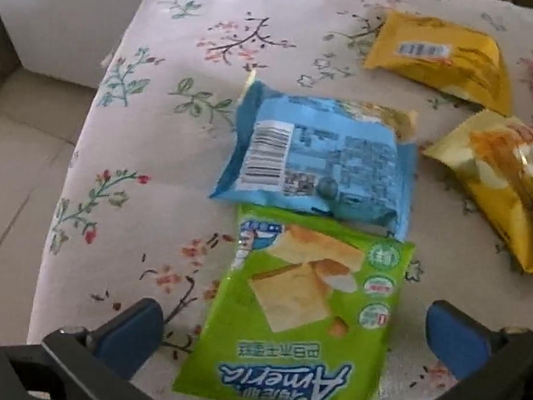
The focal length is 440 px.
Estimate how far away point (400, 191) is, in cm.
16.3
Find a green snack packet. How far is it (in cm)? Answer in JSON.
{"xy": [301, 312], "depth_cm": 14.1}
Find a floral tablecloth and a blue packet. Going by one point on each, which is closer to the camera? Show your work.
Floral tablecloth: at (161, 90), depth ≈ 21.0 cm
Blue packet: at (319, 160), depth ≈ 16.5 cm
Depths: 16.5 < 21.0
Closer to the camera: blue packet
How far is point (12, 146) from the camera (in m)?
0.51
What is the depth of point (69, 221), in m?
0.17
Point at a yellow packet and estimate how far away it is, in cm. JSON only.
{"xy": [441, 61], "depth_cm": 21.3}
